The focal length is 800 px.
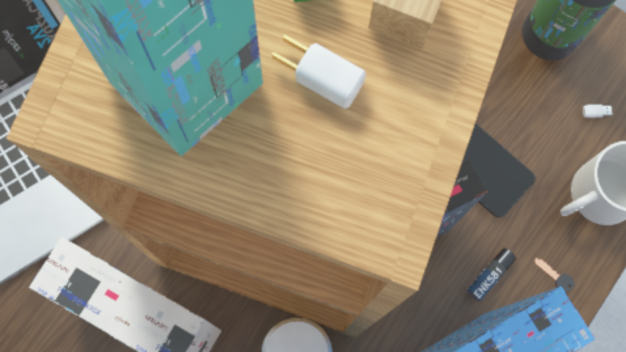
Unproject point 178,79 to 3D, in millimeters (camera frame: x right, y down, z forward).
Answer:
(-63, -45, 377)

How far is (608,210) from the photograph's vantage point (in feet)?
3.040

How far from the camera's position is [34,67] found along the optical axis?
99.2 cm

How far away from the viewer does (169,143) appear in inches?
18.09

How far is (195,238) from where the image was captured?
704mm

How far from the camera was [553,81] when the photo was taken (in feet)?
3.381

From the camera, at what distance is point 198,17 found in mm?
344

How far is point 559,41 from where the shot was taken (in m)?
0.982

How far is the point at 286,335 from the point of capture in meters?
0.835

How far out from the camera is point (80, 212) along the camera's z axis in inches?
37.95
